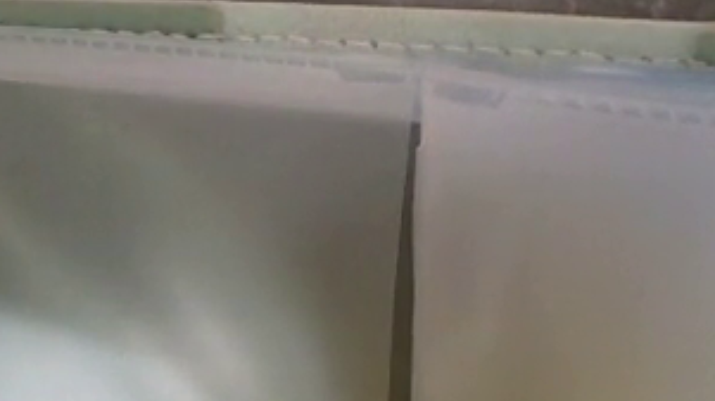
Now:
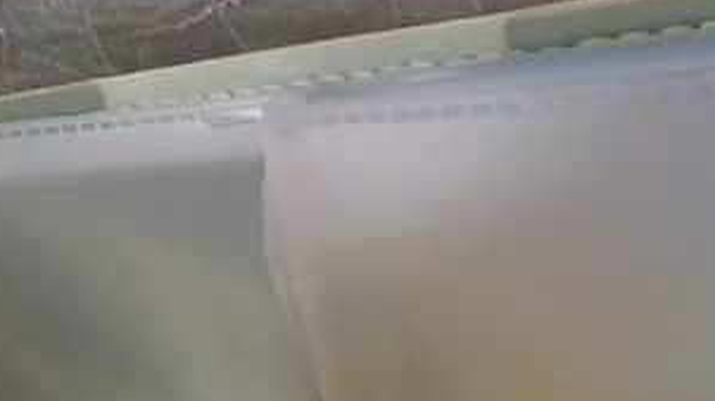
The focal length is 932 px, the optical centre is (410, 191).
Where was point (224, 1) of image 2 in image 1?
out of view
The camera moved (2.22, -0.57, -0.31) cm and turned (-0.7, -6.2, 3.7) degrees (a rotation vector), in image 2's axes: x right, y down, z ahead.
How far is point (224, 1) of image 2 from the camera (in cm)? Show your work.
Same point in image 1: out of view, so can't triangulate
Depth ≈ 8.8 cm
